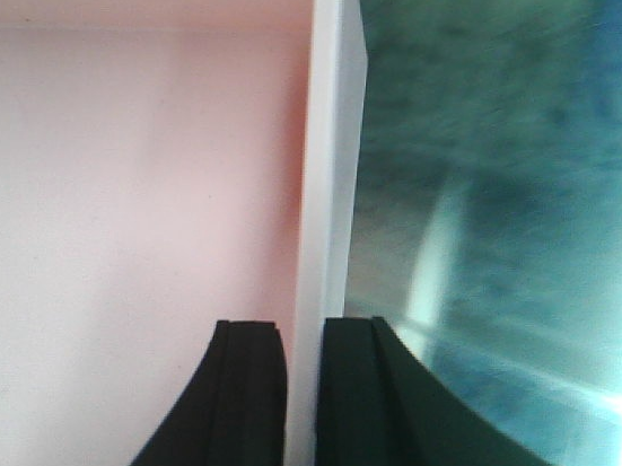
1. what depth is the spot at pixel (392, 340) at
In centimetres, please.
about 10.2 centimetres
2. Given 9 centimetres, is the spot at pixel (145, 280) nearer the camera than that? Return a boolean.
false
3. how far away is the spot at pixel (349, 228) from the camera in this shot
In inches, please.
about 11.2 inches
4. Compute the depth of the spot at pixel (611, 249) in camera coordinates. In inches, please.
about 10.3 inches
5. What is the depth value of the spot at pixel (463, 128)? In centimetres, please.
about 28.7 centimetres
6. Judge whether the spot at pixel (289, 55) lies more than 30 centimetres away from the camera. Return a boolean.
false
